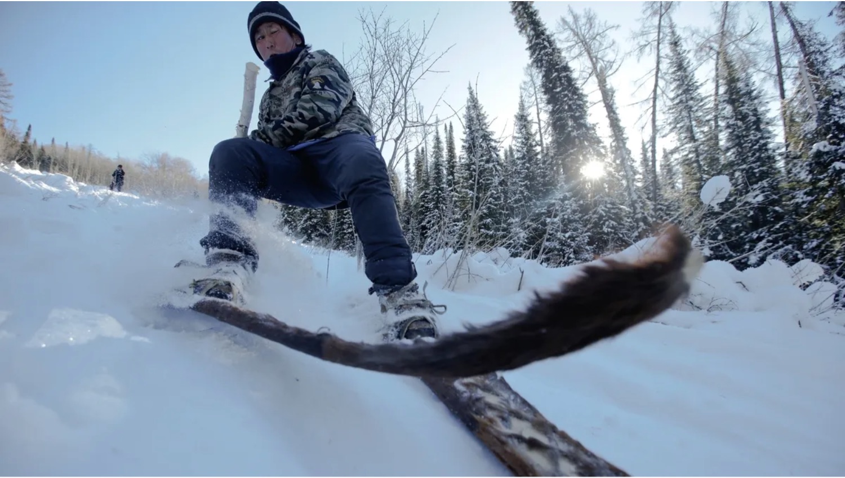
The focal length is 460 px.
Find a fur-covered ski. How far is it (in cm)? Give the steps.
Position in the image: (508, 349)
Endpoints: (191, 307), (685, 290)
Size in the image = sqrt((685 - 191)^2 + (307 - 290)^2) = 494 px
Actual size ≈ 86.9 cm
Distance = focal length * actual size / size in the image = 460 * 86.9 / 494 = 80.9 cm
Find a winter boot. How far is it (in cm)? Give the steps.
Position in the image: (409, 313)
Endpoints: (376, 295), (436, 327)
Size in the image = sqrt((436 - 376)^2 + (327 - 295)^2) = 68 px
Actual size ≈ 20.1 cm
Distance = focal length * actual size / size in the image = 460 * 20.1 / 68 = 136.0 cm
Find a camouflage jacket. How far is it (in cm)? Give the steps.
Position in the image: (309, 103)
Endpoints: (249, 133), (351, 87)
Size in the image = sqrt((351 - 249)^2 + (133 - 87)^2) = 112 px
Actual size ≈ 44.4 cm
Distance = focal length * actual size / size in the image = 460 * 44.4 / 112 = 182.4 cm
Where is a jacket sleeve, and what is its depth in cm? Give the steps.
Position in the image: (314, 103)
Endpoints: (277, 142), (345, 70)
Size in the image = sqrt((345 - 277)^2 + (142 - 70)^2) = 99 px
Actual size ≈ 38.1 cm
Distance = focal length * actual size / size in the image = 460 * 38.1 / 99 = 177.0 cm
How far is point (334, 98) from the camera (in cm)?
175.7
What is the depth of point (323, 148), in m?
1.749
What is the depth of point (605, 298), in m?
0.723
